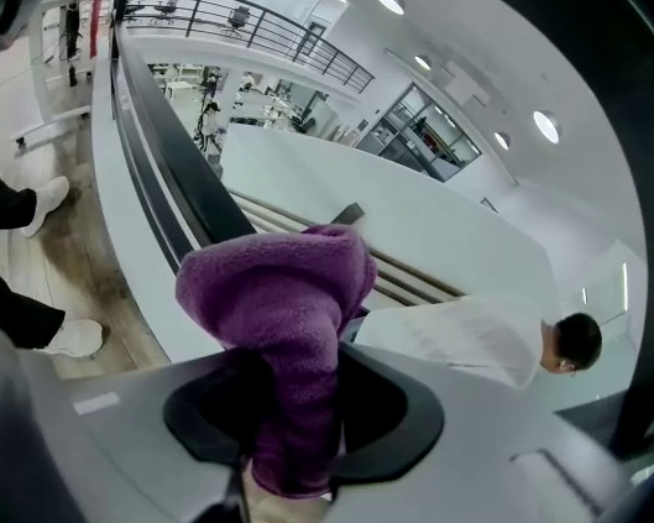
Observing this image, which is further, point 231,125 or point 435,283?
point 231,125

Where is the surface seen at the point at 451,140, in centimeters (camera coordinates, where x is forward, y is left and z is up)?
(510.7, -439.4, 404.5)

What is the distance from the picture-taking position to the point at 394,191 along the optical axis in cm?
139.4

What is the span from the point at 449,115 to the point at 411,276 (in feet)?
22.108

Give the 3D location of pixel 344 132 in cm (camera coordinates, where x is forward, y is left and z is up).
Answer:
(659.1, -80.5, 517.2)

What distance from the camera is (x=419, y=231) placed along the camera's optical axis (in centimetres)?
141.4

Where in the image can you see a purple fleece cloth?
[275, 302]

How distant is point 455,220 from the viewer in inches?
48.73

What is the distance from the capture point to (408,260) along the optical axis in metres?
1.548

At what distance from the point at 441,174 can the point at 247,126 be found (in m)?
6.657

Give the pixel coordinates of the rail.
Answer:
(172,165)

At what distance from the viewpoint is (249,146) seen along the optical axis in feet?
6.598

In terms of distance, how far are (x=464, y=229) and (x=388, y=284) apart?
31.68 inches

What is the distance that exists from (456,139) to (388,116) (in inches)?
101.03

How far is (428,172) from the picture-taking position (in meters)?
6.087

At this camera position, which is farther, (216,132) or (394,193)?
(216,132)

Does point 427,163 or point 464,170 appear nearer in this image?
point 464,170

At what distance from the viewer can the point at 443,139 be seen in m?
5.247

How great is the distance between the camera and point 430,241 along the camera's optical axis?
139.4cm
